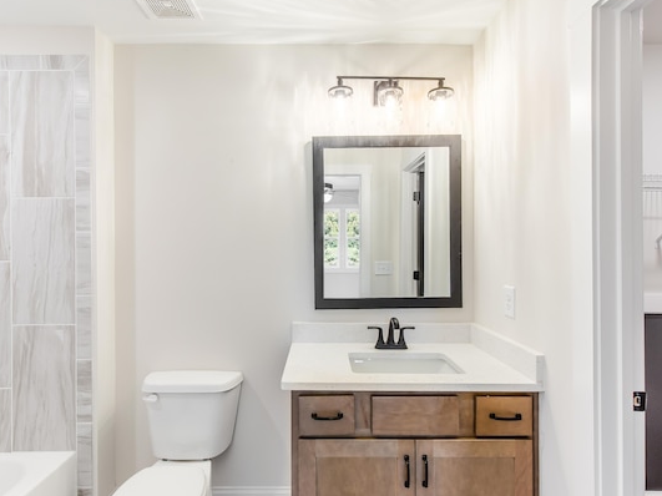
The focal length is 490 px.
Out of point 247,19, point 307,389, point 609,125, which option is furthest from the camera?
point 247,19

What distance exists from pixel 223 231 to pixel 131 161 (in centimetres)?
57

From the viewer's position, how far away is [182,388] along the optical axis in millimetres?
2160

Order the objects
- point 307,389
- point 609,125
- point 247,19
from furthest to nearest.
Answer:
1. point 247,19
2. point 307,389
3. point 609,125

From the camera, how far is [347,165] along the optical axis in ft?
7.90

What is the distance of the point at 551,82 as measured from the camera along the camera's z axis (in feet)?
5.36

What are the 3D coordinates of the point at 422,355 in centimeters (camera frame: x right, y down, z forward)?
(41, 49, 226)

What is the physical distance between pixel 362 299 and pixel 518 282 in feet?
2.50

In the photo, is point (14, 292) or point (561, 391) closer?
point (561, 391)

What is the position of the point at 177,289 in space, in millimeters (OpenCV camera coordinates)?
(-758, 206, 2405)

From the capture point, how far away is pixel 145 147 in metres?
2.39

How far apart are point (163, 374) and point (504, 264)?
5.30 ft

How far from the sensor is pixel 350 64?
2.45 m

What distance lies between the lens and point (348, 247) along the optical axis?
7.89 feet

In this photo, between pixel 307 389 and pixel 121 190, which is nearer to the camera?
pixel 307 389

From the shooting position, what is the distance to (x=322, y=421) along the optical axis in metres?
1.75

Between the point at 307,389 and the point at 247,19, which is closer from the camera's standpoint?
the point at 307,389

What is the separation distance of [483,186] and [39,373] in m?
2.23

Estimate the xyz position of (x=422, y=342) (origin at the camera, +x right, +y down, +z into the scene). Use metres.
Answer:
(0.45, 0.46, 2.44)

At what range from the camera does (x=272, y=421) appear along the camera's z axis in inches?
95.4

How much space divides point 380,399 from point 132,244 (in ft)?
4.68

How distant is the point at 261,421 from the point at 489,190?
61.1 inches

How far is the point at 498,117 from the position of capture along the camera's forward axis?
6.96ft
